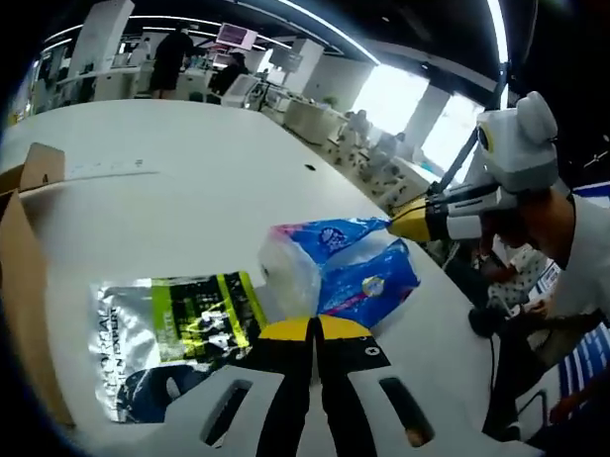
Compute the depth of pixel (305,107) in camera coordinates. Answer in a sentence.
I'd estimate 3.43 metres.
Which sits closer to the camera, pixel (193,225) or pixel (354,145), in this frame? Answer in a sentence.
That would be pixel (193,225).
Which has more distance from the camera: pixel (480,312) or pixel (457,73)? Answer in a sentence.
Pixel (457,73) is further away.
